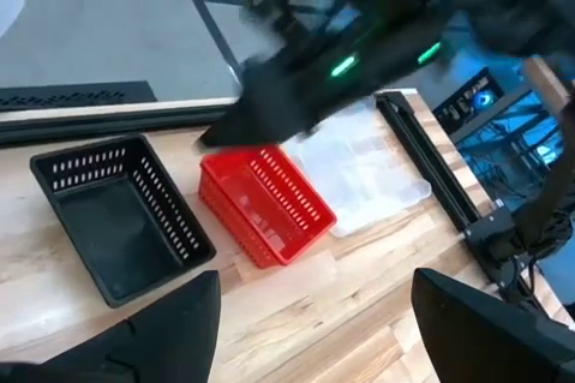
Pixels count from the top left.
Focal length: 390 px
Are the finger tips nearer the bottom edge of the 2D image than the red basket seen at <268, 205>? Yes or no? yes
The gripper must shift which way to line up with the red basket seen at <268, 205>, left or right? left
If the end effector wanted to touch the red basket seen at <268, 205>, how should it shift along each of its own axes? left 29 mm, down 107 mm, forward 407 mm
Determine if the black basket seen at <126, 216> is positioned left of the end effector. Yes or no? yes
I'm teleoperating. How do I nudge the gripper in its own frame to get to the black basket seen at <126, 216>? left 181 mm, down 86 mm, forward 305 mm
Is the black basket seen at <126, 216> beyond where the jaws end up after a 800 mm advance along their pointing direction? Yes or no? no
